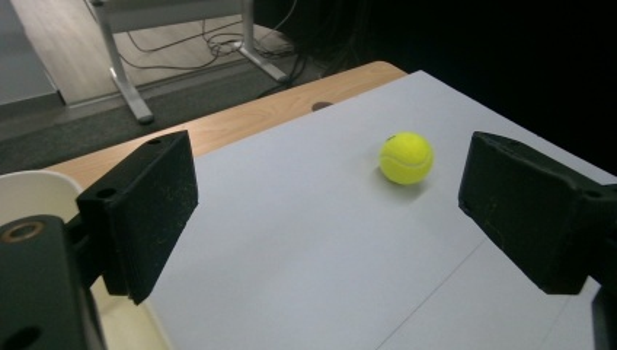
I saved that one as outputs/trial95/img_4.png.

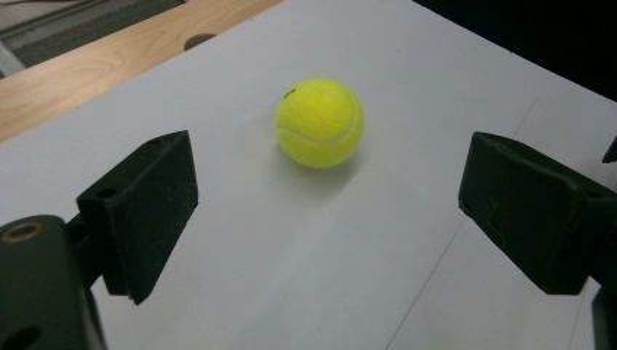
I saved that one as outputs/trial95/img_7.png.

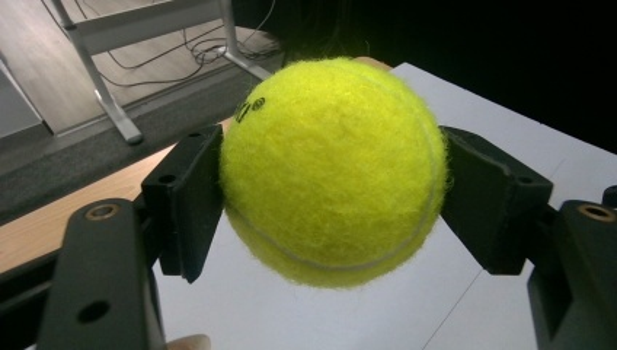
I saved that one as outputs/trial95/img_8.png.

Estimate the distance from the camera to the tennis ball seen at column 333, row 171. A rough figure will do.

approx. 3 in

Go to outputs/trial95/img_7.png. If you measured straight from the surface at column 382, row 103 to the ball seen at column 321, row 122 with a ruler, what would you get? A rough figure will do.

approx. 5 in

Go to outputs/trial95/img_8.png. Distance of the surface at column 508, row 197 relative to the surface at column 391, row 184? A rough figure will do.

approx. 1 in

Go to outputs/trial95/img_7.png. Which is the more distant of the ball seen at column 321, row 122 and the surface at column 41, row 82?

the surface at column 41, row 82

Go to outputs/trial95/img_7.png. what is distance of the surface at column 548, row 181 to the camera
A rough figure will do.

approx. 3 in

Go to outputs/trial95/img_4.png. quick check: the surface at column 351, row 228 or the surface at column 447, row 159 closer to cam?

the surface at column 351, row 228

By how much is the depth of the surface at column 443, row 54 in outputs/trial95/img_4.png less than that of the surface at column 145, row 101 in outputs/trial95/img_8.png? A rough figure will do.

13 in

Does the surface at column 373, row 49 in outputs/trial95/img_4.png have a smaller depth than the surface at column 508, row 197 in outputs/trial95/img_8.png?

no

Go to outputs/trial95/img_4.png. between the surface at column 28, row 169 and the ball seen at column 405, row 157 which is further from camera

the surface at column 28, row 169

